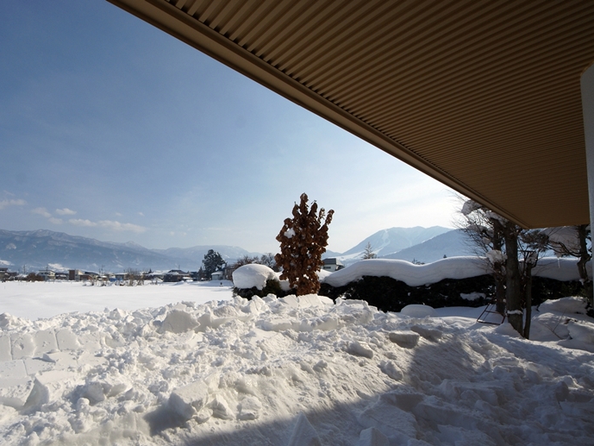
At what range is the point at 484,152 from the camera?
446 cm

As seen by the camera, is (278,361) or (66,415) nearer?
(66,415)

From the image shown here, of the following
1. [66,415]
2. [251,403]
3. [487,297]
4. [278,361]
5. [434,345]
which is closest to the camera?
[66,415]

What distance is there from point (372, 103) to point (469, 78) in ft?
2.81

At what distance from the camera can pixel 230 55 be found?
2.76 meters

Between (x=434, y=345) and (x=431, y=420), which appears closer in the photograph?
(x=431, y=420)

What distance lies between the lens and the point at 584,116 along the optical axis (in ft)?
7.74

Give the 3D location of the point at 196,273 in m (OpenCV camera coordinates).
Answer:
(-13.83, 7.05, 50.08)

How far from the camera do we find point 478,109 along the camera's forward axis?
3487 mm

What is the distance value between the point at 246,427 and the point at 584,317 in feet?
33.5

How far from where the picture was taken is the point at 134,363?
2.69 metres

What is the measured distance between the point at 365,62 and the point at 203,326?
118 inches

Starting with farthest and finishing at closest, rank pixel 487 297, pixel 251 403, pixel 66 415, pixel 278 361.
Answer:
pixel 487 297
pixel 278 361
pixel 251 403
pixel 66 415

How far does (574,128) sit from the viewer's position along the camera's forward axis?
378 cm

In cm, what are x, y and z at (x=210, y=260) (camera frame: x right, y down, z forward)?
(-1077, 475, 4520)

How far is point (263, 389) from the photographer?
2.52 m

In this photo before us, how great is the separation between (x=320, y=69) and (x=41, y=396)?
2904 mm

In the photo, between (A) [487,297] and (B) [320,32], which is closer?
(B) [320,32]

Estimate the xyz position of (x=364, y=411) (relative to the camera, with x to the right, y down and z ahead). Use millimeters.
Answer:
(465, 1299, 2473)

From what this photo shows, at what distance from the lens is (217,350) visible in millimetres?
3120

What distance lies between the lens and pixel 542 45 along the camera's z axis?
255 cm

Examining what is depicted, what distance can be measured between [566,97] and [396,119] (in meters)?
1.52

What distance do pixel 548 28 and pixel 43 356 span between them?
4.38 metres
